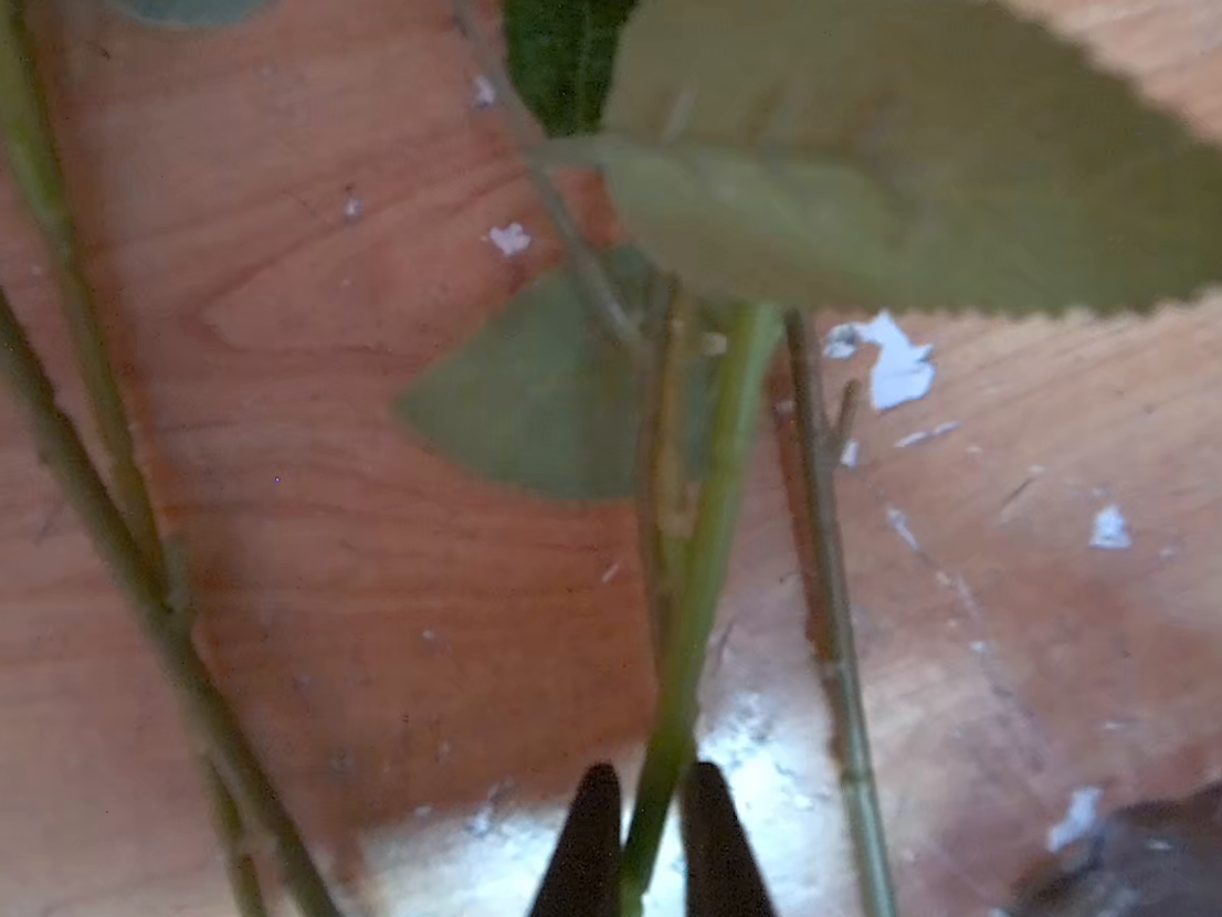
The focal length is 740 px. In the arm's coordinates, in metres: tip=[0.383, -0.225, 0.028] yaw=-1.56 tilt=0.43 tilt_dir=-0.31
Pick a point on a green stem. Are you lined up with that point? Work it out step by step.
Green stem: pixel (676, 685)
Where the gripper would land: (626, 742)
Error right in the image ≈ 0.005 m
Error up in the image ≈ 0.013 m
Image right, in the arm's axes = (cos(yaw), sin(yaw)) = (cos(-1.56), sin(-1.56)) = (0.011, -1.000)
Image up, in the arm's axes = (-sin(yaw), cos(yaw)) = (1.000, 0.011)
Move = error right * image right + error up * image up = 0.005 * (0.011, -1.000) + 0.013 * (1.000, 0.011) = (0.013, -0.005) m
Goal = tip + move = (0.383, -0.225) + (0.013, -0.005) = (0.396, -0.230) m
Distance to move = sqrt(0.013^2 + (-0.005)^2) = 0.014 m
Lined up (within 0.02 m)? 0.014 < 0.02, so yes
